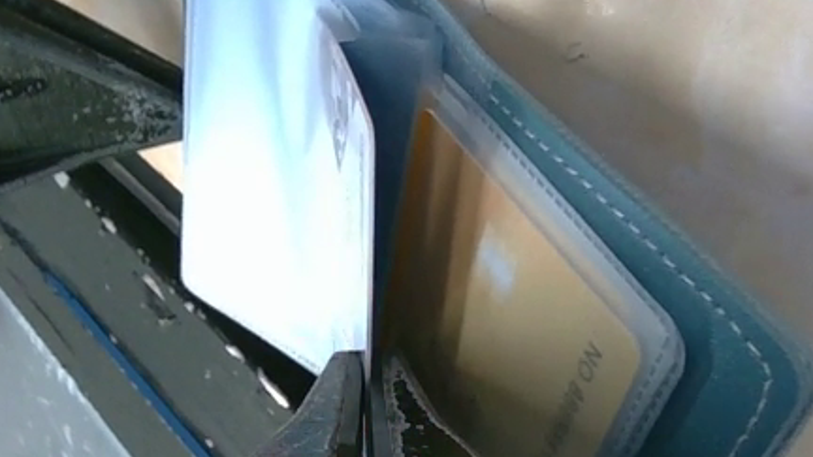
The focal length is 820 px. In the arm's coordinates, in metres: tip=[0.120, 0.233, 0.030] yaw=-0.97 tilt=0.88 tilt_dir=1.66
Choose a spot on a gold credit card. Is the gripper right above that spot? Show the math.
Gold credit card: pixel (516, 341)
Going straight down, the gripper lands at: (450, 320)
Error right in the image: about 0.025 m
Error up in the image: about 0.013 m (as if seen from straight overhead; perspective puts the point's pixel below the landing spot)
Image right, in the arm's axes = (cos(yaw), sin(yaw)) = (cos(-0.97), sin(-0.97)) = (0.565, -0.825)
Image up, in the arm's axes = (-sin(yaw), cos(yaw)) = (0.825, 0.565)
Move = error right * image right + error up * image up = 0.025 * (0.565, -0.825) + 0.013 * (0.825, 0.565) = (0.025, -0.013) m
Goal = tip + move = (0.120, 0.233) + (0.025, -0.013) = (0.145, 0.220) m
Length of the move = sqrt(0.025^2 + (-0.013)^2) = 0.028 m
Lined up (within 0.02 m)? 0.028 >= 0.02, so no
